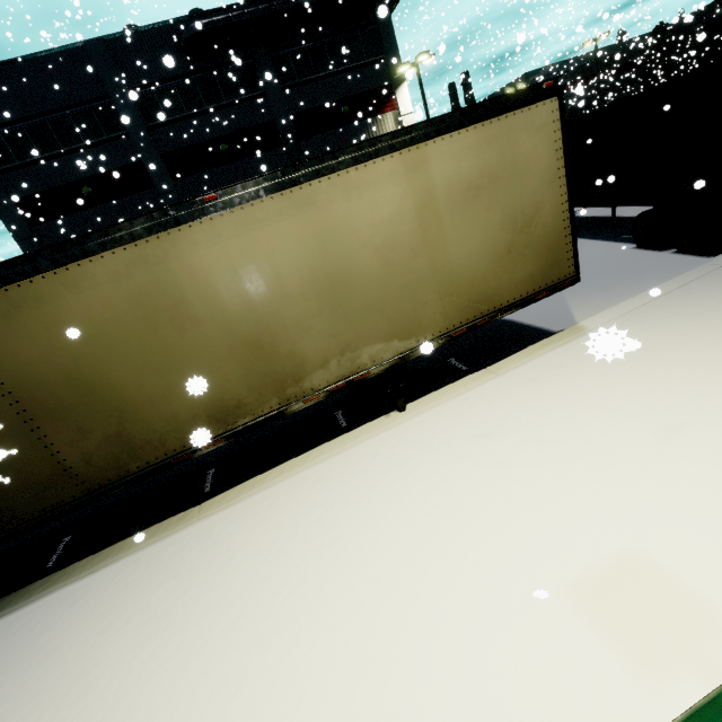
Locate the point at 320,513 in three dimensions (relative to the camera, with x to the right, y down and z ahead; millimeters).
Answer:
(-485, 1851, 4371)

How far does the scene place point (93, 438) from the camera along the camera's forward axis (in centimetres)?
435

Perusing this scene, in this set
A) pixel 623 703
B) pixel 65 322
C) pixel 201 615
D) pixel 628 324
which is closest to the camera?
pixel 623 703

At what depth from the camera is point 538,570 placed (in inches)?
118

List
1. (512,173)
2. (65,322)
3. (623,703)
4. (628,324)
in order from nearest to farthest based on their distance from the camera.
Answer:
(623,703)
(65,322)
(512,173)
(628,324)

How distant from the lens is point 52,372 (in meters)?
4.03

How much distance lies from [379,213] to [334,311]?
1.37 m

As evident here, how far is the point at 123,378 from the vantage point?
4258 mm

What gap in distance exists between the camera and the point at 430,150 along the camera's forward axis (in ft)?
14.9

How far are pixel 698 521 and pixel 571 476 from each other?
0.98m

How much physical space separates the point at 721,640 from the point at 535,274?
14.8 ft

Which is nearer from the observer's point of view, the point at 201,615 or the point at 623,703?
the point at 623,703

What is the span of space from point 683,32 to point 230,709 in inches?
2985

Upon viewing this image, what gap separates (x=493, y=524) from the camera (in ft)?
11.5

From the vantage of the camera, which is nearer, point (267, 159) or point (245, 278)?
point (245, 278)

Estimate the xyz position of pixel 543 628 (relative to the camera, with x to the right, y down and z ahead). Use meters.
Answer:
(1.32, 1.95, 2.62)

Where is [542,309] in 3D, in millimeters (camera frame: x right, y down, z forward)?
(4130, -1171, 8234)

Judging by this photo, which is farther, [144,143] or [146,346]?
[144,143]

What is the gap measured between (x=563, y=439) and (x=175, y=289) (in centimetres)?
480

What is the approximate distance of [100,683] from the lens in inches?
132

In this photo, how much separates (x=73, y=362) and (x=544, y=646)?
516 centimetres

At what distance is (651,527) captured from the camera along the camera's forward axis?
9.85ft

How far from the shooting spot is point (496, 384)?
222 inches
